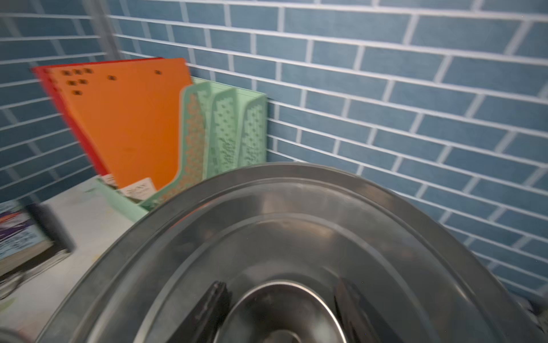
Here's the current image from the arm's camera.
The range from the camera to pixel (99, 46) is 559 mm.
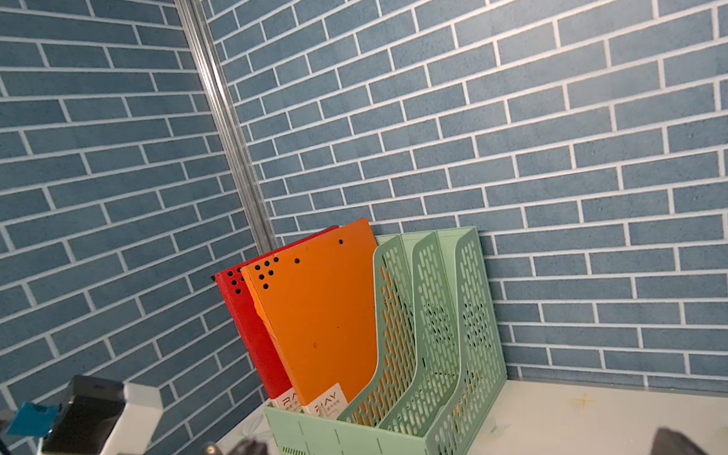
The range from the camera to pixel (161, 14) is 910 mm.
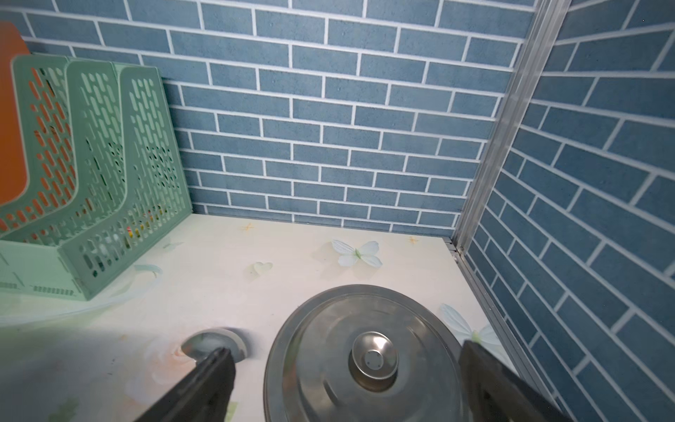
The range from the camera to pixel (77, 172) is 391 mm.
